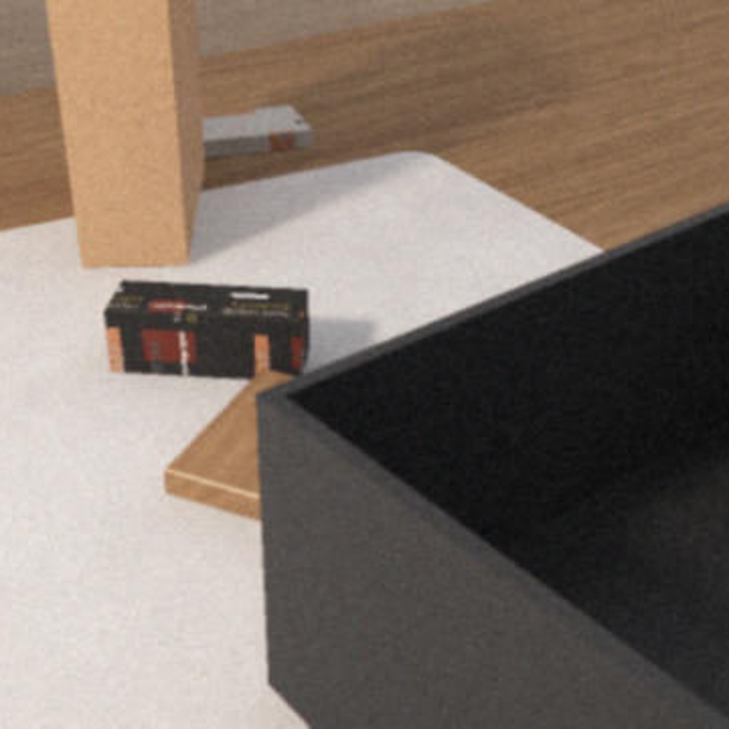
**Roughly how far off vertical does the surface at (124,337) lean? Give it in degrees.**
0°

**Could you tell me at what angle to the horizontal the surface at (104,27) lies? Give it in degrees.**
90°

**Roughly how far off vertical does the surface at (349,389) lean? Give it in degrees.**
0°

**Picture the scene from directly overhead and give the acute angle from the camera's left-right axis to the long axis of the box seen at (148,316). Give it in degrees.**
5°

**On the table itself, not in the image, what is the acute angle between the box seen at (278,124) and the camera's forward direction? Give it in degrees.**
71°

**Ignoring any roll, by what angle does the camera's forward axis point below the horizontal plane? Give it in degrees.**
31°

